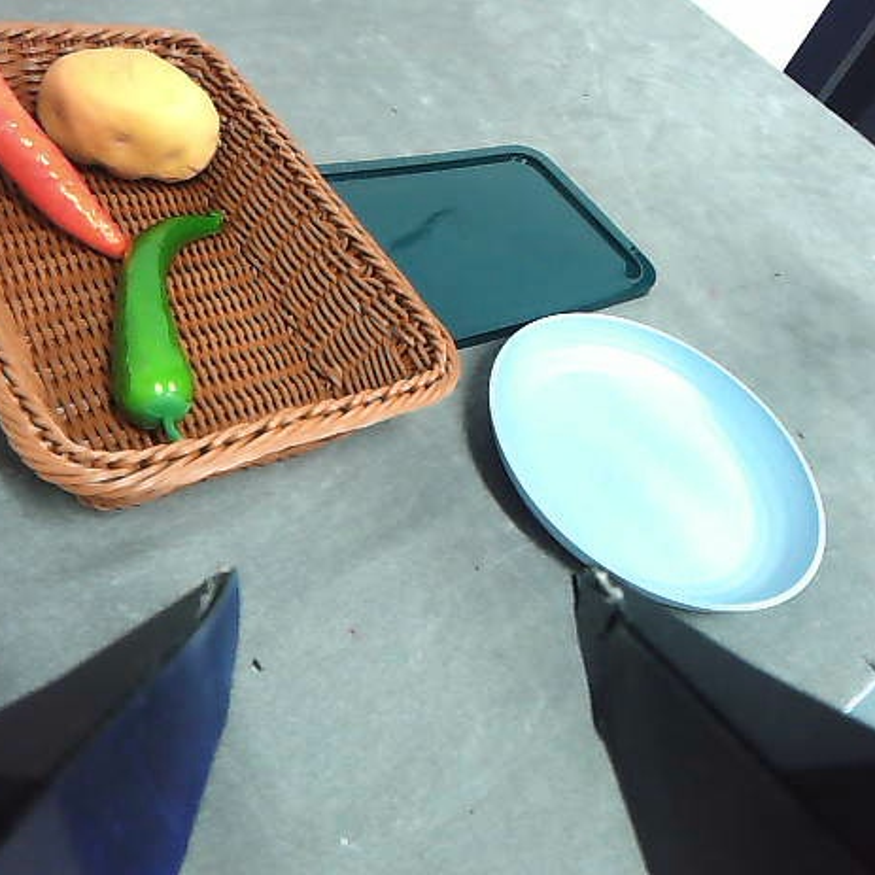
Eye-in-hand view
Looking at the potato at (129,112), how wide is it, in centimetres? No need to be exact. 6
